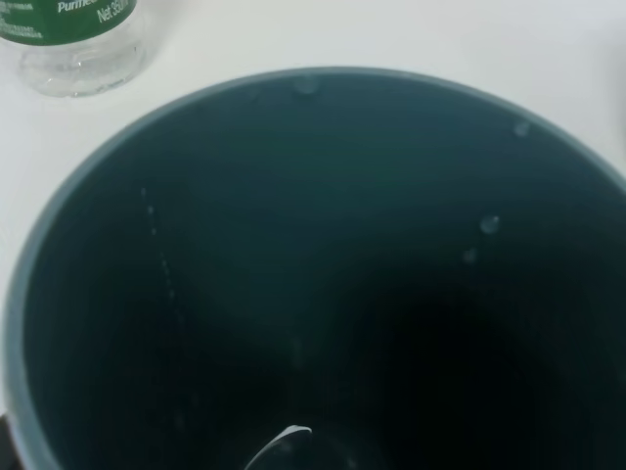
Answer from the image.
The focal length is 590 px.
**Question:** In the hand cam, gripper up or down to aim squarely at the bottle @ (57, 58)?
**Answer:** Looks like up.

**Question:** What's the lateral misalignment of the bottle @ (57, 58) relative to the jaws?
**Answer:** Roughly 3.9 inches left for the bottle @ (57, 58).

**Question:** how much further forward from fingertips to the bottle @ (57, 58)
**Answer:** 5.8 inches ahead.

